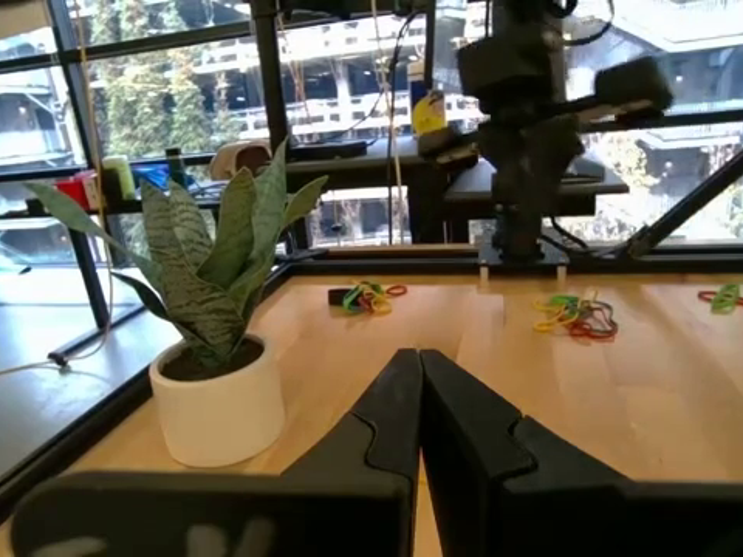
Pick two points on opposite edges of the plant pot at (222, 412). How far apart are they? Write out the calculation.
True size ≈ 9.4 cm
Opposite edges: (158, 411), (280, 390)
Apparent size = sqrt((280 - 158)^2 + (411 - 390)^2) = 124 px
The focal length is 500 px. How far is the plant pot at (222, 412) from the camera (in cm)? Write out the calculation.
Distance = focal length * true size / apparent size = 500 * 9.4 / 124 = 37.9 cm
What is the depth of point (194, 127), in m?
3.418
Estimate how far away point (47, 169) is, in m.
3.939
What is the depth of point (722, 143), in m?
2.575
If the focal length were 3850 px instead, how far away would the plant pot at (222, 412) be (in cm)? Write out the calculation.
Distance = focal length * true size / apparent size = 3850 * 9.4 / 124 = 291.9 cm
